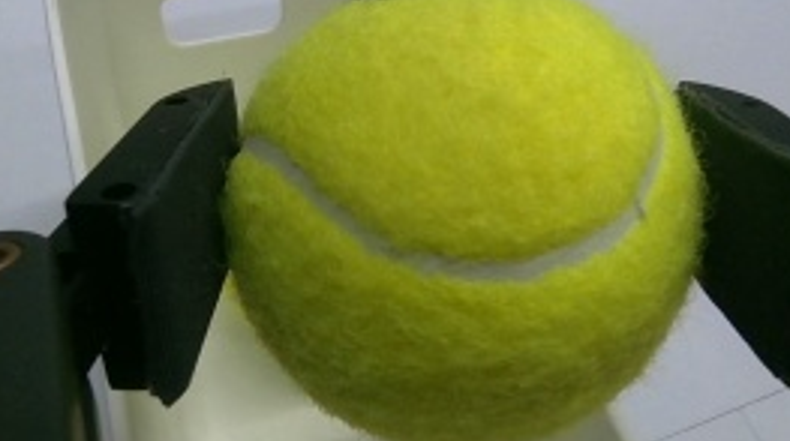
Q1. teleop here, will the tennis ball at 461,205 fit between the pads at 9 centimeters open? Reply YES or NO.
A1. YES

